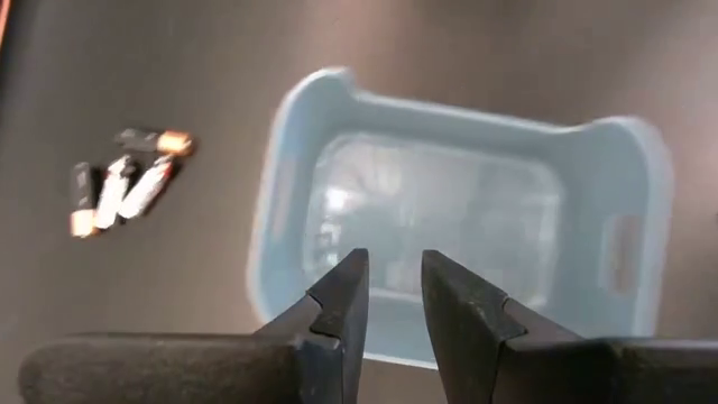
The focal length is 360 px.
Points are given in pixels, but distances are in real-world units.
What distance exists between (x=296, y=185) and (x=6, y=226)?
0.22 meters

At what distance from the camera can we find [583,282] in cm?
23.0

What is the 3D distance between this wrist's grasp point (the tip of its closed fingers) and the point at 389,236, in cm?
15.3

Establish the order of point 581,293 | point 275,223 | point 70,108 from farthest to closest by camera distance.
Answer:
1. point 70,108
2. point 581,293
3. point 275,223

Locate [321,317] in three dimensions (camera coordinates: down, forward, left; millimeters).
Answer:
(20, 65, 7)

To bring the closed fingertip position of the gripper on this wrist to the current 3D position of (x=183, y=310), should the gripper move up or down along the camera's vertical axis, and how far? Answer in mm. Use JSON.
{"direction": "down", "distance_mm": 57}

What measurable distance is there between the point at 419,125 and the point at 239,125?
13.2cm

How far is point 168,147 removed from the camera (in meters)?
0.25

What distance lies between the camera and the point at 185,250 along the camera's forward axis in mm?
264

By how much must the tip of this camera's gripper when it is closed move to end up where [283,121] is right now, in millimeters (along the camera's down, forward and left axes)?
(-62, 75, 50)

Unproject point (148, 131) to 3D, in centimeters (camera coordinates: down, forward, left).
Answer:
(-5.4, 26.3, 15.6)

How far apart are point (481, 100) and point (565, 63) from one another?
72 mm

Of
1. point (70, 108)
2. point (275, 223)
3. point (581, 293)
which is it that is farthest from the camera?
point (70, 108)

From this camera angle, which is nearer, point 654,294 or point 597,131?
point 597,131

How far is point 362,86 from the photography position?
0.27m

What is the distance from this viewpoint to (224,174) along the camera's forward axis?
267 mm

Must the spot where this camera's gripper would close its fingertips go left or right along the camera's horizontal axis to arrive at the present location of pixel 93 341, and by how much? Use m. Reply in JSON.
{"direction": "left", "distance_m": 0.037}

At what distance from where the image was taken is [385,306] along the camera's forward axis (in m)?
0.25

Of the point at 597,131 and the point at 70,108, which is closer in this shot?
the point at 597,131

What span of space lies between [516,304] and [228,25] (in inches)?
11.23

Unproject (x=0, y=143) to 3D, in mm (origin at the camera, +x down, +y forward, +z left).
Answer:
(-46, 263, 264)

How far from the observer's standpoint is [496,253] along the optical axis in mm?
264

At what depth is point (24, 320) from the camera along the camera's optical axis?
0.850 ft

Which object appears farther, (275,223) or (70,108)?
(70,108)

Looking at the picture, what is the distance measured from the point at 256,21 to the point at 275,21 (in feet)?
0.05

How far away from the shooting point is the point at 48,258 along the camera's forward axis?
0.26 m

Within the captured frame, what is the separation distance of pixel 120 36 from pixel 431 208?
0.26 meters
